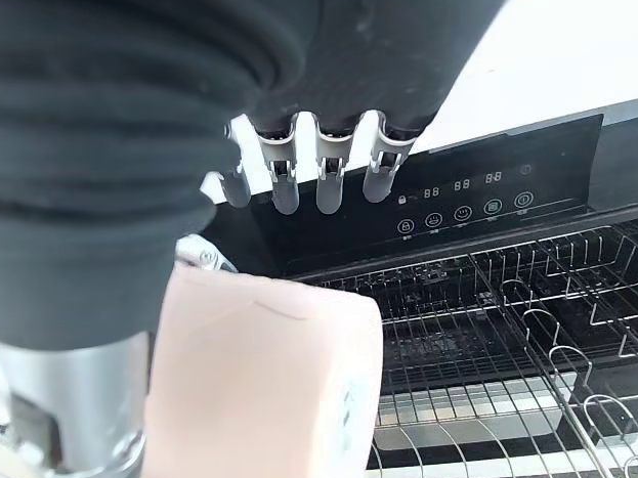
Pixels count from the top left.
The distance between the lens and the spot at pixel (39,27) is 37 millimeters.
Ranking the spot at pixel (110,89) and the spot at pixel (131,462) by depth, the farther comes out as the spot at pixel (131,462).
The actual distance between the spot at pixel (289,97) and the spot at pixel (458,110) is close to 198 millimeters.
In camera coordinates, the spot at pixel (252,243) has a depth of 356 millimeters.
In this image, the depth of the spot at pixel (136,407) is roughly 63 millimeters.
